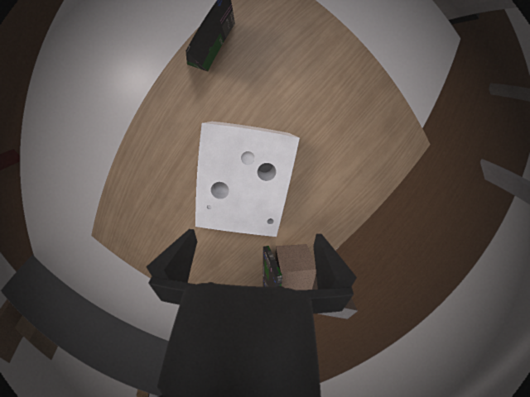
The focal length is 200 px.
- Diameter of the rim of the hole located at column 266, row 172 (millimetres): 22 mm
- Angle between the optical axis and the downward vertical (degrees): 24 degrees
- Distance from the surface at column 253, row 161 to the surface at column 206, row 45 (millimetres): 146 mm
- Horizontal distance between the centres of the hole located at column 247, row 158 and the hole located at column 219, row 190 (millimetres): 51 mm
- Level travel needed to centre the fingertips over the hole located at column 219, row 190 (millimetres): 39 mm
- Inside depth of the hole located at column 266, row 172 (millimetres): 35 mm
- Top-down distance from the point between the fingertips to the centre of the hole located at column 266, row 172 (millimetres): 30 mm
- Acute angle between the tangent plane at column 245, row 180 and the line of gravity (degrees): 90 degrees
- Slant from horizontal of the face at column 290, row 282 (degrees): 0 degrees
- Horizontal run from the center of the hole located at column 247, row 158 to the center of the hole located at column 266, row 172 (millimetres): 27 mm
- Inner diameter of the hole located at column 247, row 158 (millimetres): 16 mm
